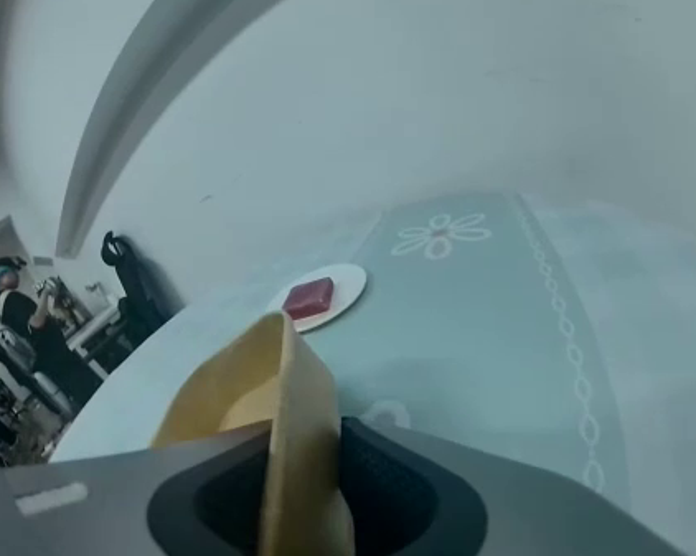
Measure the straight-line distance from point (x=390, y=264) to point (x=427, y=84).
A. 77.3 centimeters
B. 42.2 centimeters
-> B. 42.2 centimeters
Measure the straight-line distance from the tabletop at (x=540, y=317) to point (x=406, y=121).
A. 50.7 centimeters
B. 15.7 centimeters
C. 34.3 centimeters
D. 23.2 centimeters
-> A. 50.7 centimeters
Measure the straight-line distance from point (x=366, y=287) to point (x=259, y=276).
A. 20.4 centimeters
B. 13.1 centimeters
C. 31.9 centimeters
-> C. 31.9 centimeters
